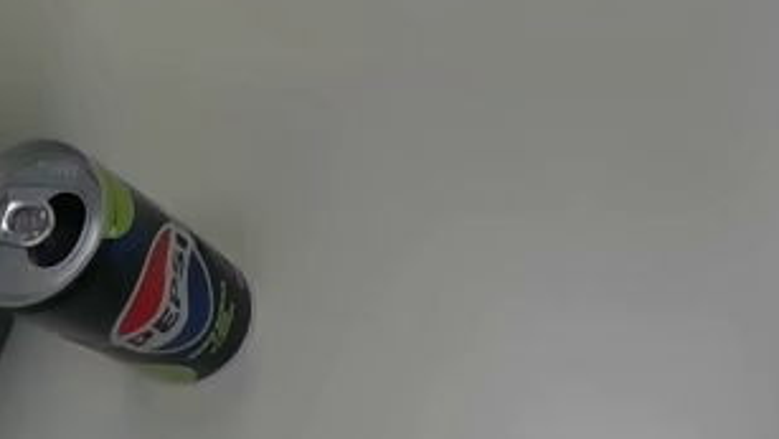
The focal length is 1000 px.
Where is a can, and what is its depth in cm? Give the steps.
Pixel: (46, 232)
Edge pixels: (69, 339), (133, 189)
Size in the image = sqrt((133 - 69)^2 + (339 - 189)^2) = 163 px
Actual size: about 5.0 cm
Depth = focal length * actual size / size in the image = 1000 * 5.0 / 163 = 30.7 cm
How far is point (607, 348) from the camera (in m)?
0.343
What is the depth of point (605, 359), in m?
0.342
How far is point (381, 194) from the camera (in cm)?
38.0
